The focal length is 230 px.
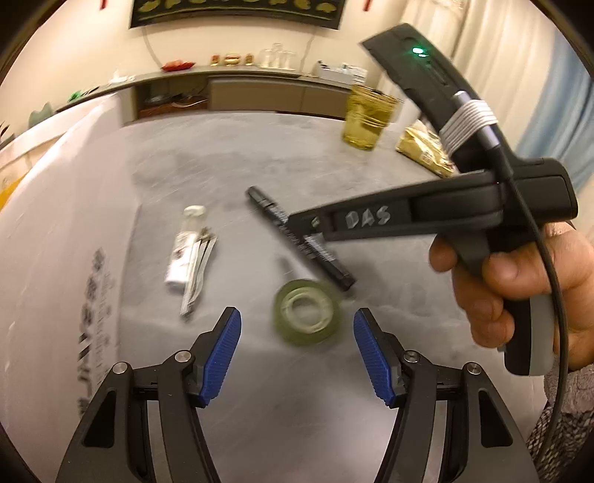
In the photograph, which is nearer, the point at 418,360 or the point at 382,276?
the point at 418,360

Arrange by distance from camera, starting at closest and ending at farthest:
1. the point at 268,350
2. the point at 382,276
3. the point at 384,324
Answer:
the point at 268,350 → the point at 384,324 → the point at 382,276

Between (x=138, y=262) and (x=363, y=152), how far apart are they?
37.9cm

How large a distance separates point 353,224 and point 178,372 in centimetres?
9.2

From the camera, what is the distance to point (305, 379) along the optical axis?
13.4 cm

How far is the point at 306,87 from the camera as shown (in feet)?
3.768

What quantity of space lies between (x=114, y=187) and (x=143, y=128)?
31.5cm

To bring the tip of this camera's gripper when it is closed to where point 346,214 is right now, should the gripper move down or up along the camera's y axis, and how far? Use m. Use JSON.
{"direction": "up", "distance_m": 0.051}

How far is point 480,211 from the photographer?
2.38 inches

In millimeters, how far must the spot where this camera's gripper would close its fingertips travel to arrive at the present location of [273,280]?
52

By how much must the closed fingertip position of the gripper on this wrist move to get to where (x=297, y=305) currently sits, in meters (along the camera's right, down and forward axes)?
(0.000, 0.005, 0.036)

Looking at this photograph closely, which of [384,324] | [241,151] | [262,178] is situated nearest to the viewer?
[384,324]

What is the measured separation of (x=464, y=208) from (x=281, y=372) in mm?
136

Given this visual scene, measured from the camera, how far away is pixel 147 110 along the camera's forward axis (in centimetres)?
98.5

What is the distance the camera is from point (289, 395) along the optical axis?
0.125m

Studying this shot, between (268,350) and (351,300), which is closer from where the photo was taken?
(268,350)

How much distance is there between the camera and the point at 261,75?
41.18 inches

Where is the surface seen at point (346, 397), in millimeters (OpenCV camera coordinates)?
(34, 98, 129)

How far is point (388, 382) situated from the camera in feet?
0.215

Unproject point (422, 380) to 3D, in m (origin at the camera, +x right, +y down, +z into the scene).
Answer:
(0.043, 0.044, 0.061)

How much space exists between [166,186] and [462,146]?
0.269 m

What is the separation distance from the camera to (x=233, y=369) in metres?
0.129

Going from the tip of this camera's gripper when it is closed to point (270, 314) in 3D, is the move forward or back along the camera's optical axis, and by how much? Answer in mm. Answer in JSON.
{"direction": "forward", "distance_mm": 29}

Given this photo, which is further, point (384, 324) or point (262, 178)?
point (262, 178)

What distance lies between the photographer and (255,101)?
1.152 meters

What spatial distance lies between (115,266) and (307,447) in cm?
18.1

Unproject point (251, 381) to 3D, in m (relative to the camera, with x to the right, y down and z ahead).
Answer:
(-0.029, 0.082, 0.127)
